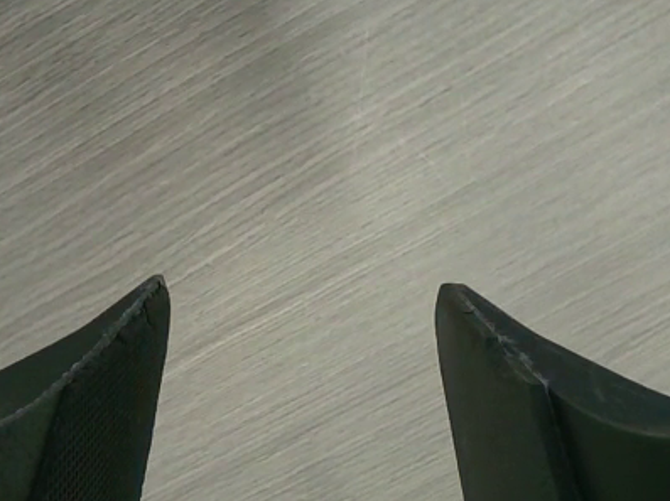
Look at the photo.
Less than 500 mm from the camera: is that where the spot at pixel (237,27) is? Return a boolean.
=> True
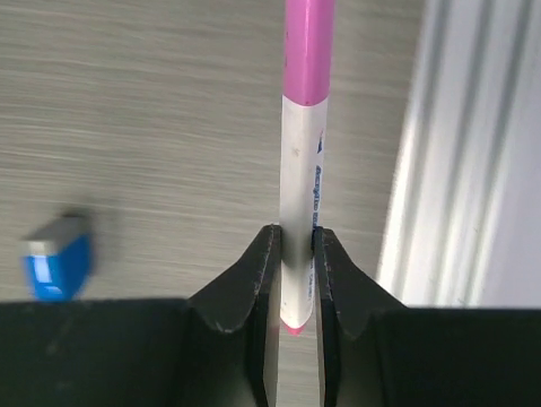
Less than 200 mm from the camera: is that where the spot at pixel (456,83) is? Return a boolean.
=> False
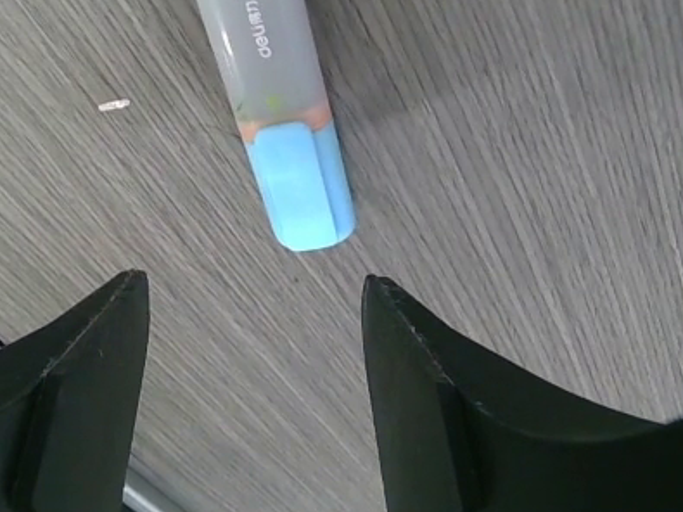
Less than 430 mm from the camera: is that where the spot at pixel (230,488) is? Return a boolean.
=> True
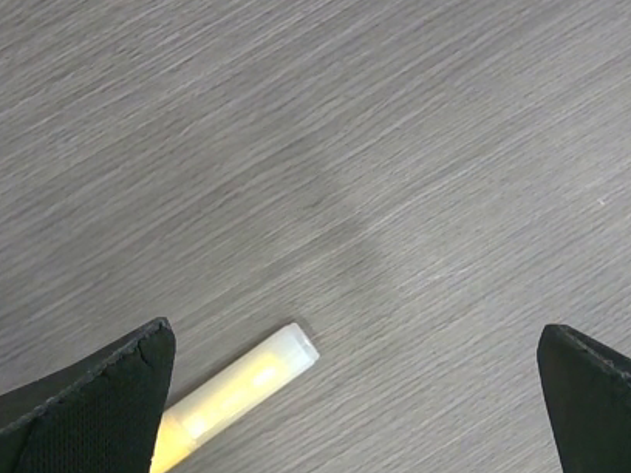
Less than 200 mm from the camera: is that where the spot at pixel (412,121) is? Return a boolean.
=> False
